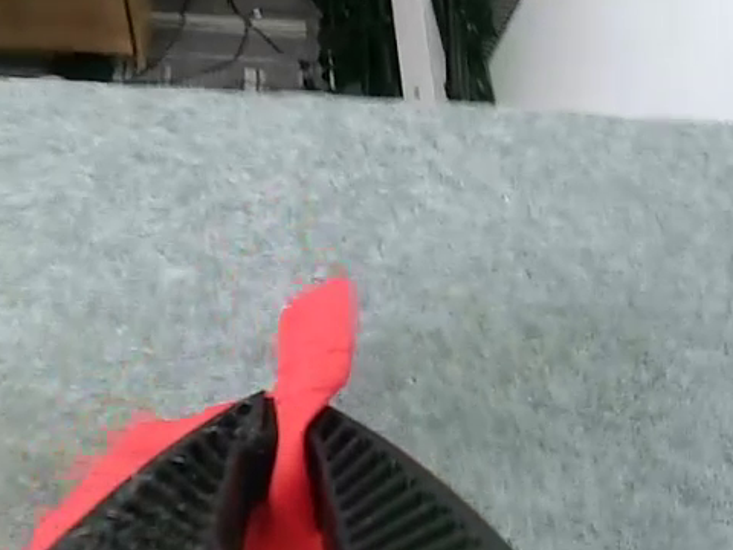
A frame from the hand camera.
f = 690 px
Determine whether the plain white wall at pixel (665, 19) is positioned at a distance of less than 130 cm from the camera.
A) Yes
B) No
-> A
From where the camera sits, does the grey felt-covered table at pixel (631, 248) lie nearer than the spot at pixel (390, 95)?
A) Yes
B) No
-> A
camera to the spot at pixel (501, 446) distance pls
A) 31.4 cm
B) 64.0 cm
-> A
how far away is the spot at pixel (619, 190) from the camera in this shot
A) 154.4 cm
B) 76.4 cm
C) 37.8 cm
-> C
